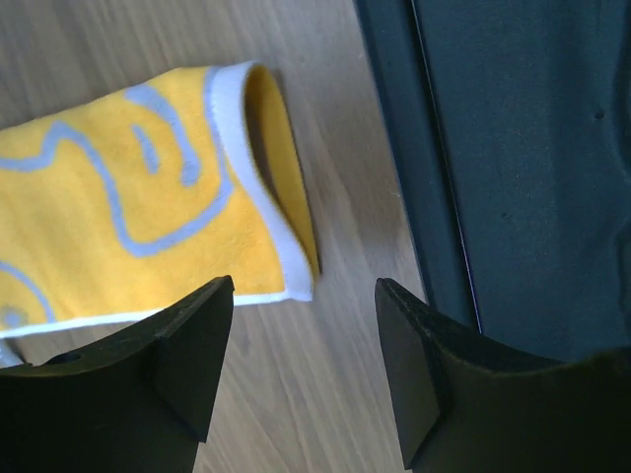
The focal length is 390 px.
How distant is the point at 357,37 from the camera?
160 mm

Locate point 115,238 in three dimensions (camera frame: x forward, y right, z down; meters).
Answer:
(0.217, -0.115, -0.002)

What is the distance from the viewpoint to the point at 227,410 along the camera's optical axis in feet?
0.821

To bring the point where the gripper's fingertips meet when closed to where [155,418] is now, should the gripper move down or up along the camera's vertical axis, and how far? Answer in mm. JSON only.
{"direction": "down", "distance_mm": 21}

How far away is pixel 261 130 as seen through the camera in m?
0.179

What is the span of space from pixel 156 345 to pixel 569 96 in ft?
0.550

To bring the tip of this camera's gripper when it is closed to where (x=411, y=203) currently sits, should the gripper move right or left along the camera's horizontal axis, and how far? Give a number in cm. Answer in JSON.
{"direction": "right", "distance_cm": 4.9}

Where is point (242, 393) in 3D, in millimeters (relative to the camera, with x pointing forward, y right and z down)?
(242, -48, 96)

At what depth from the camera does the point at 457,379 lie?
0.063 metres

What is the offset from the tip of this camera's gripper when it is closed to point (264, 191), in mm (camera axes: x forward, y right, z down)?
(29, -19, -39)

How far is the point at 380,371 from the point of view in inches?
8.41

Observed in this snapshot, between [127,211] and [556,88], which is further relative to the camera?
[127,211]

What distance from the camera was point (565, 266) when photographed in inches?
6.70

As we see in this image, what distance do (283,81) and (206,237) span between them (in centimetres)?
8.9

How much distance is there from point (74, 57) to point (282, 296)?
16.1cm

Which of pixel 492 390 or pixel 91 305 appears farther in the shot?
pixel 91 305

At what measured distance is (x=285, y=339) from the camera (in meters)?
0.221

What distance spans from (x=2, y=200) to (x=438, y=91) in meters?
0.250

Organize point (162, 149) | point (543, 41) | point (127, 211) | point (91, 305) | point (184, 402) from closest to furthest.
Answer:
point (184, 402)
point (543, 41)
point (162, 149)
point (127, 211)
point (91, 305)

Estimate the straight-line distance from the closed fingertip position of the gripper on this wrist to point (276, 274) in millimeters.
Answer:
55

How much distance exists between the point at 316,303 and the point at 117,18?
0.558 feet

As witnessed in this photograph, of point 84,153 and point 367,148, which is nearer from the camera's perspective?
point 367,148

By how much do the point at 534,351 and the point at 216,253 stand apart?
0.170m

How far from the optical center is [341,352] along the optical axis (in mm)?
215

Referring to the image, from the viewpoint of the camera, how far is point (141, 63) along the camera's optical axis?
185mm

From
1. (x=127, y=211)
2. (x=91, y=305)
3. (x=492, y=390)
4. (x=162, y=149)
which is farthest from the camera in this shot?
(x=91, y=305)

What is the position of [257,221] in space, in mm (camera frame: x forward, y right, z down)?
(193, -30, -10)
